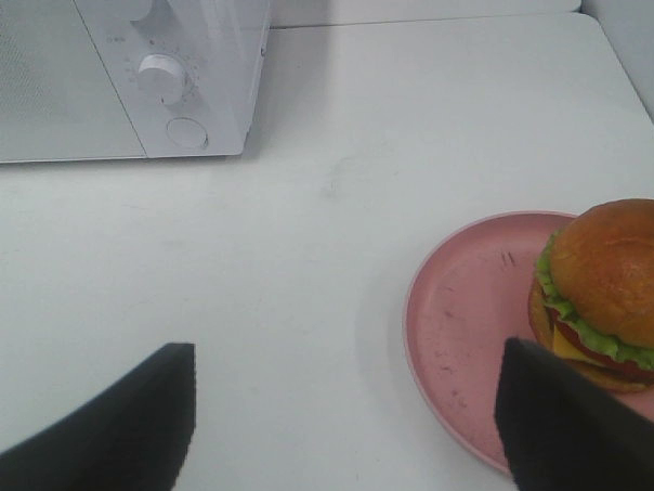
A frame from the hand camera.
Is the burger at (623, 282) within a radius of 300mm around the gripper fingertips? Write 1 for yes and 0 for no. 1
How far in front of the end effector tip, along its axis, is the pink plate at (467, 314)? 25.5cm
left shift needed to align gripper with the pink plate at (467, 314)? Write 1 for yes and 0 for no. 0
